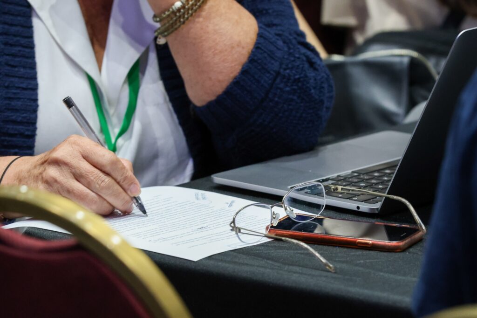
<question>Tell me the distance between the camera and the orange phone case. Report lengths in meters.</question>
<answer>0.785 m</answer>
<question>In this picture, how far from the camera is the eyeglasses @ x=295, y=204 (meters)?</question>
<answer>0.886 m</answer>
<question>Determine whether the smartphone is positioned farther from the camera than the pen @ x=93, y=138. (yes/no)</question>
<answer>no</answer>
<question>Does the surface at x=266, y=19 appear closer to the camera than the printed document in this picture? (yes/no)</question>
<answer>no</answer>
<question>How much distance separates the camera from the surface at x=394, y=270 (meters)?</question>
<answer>0.730 m</answer>
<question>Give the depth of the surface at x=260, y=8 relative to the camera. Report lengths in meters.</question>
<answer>1.175 m</answer>
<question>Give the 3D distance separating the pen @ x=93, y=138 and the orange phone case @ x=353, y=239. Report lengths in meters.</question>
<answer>0.317 m</answer>
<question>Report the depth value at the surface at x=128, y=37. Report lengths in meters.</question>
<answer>1.151 m</answer>
